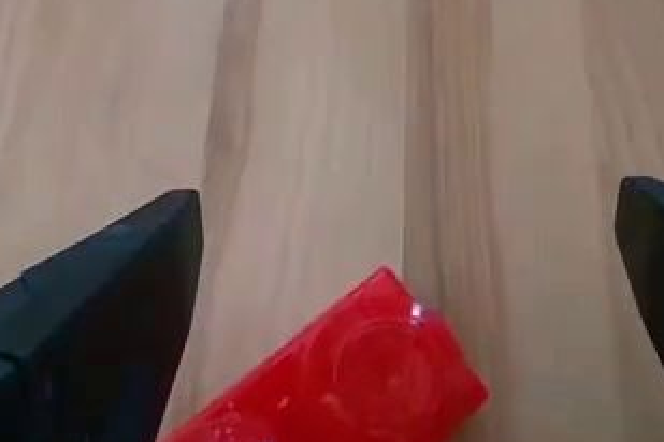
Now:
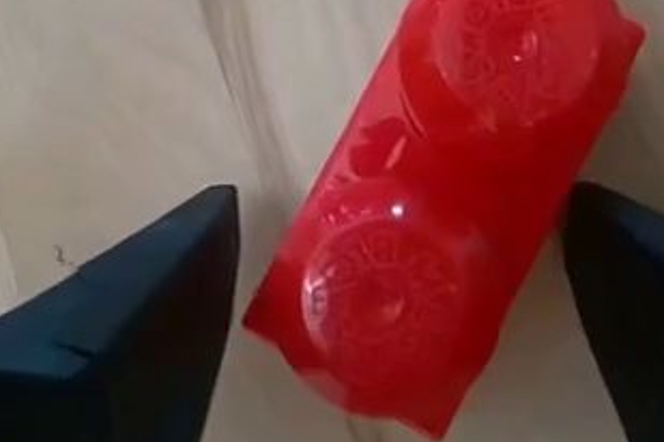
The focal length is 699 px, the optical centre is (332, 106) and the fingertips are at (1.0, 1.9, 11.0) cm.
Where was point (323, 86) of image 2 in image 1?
[253, 323]
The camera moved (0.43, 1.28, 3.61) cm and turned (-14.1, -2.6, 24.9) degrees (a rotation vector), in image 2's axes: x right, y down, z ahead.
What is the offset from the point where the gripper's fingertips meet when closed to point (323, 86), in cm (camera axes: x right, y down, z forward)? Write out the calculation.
Same point in image 1: (253, 323)
Lens distortion: small
With the camera's turn undone = (253, 323) rotated by (14.1, 2.6, -24.9) degrees = (345, 155)
Parallax in y = 155 - 86 = 69 px
Pixels from centre = 155 - 106 = 49 px
Depth = (focal length * move down - pixels from centre * move ahead) / parallax = (699 * 1.28 - 49 * 3.61) / 69 = (894.72 - 176.89) / 69 = 717.83 / 69 = 10.4 cm
Right of the camera = (x - centre x) * depth / focal length = (323 - 332) * 10.4 / 699 = -0.1 cm
Down from the camera = (y - centre y) * depth / focal length = (86 - 106) * 10.4 / 699 = -0.3 cm
From the fingertips = (right, down, depth) - fingertips = (-0.1, -0.3, 10.4) - (1.0, 1.9, 11.0) = (-1.1, -2.2, -0.6) cm
Between the fingers? no
